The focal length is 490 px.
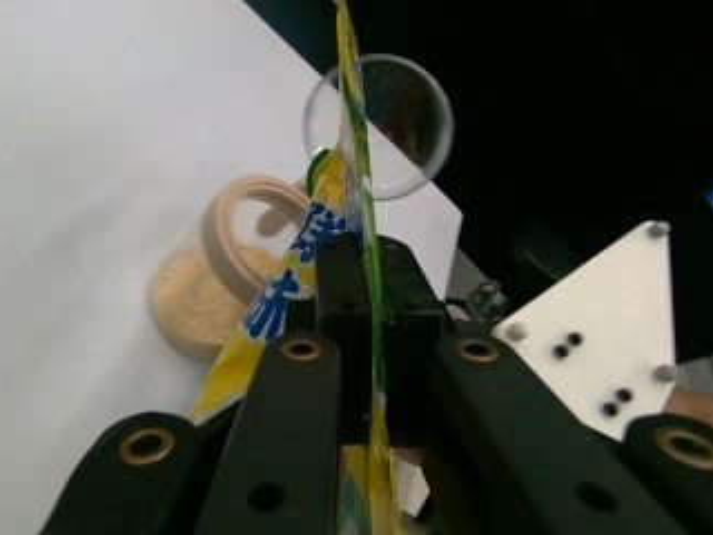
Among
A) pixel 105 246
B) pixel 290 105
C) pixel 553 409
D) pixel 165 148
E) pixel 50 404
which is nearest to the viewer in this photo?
pixel 553 409

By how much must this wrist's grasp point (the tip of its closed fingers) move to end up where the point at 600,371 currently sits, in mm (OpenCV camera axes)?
(79, 31, 51)

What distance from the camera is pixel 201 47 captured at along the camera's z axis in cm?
43.1

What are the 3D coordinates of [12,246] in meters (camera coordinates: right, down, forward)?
(-0.187, -0.012, 0.245)

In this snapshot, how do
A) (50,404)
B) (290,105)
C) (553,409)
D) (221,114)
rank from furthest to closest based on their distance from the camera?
(290,105) > (221,114) > (50,404) > (553,409)

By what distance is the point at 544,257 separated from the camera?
21.70 inches

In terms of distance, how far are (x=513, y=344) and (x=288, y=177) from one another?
1.012 feet

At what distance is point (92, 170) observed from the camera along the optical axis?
11.78 inches

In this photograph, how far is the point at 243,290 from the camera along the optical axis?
0.231m

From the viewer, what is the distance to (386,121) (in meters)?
0.271

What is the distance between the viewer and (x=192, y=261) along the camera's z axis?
31.0 centimetres

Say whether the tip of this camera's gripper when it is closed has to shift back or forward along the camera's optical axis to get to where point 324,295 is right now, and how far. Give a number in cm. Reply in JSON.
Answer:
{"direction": "back", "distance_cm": 2.6}

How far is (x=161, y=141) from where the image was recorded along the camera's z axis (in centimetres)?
34.9

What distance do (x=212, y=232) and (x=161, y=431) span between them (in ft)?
0.599

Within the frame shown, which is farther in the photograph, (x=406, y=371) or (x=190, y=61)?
(x=190, y=61)

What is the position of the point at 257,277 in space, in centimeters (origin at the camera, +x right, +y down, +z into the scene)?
(-4.8, 0.5, 22.9)

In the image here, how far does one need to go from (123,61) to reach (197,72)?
6.7cm

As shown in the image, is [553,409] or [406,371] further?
[406,371]

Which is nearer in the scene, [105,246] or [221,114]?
[105,246]

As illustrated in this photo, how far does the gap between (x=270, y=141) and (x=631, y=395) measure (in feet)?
1.160

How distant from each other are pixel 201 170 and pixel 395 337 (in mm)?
320

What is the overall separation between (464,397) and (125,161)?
32.1cm

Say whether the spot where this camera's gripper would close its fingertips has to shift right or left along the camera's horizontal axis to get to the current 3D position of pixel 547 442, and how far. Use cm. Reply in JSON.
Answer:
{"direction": "right", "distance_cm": 2.3}

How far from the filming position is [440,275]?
1.694ft

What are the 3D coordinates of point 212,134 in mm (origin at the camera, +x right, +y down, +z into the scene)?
(-119, -109, 389)

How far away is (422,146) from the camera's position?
0.270 m

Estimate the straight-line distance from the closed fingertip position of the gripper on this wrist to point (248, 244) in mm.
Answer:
263
